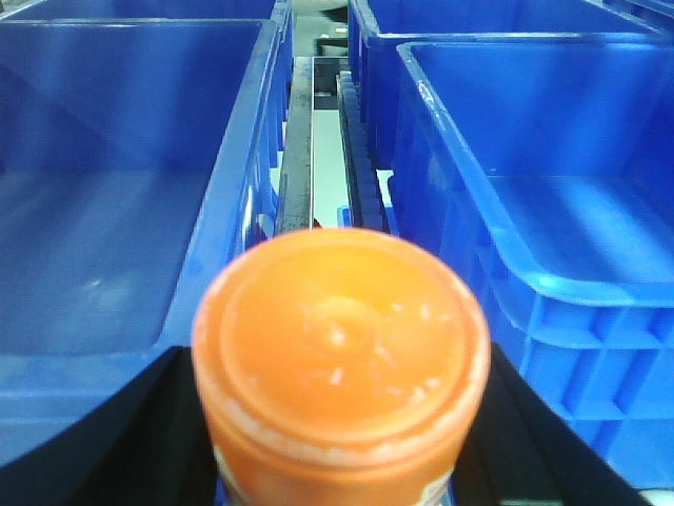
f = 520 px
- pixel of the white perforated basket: Not in frame.
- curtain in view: No.
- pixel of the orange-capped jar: <342, 337>
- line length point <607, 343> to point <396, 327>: 0.172 m.
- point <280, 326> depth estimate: 0.082 m.
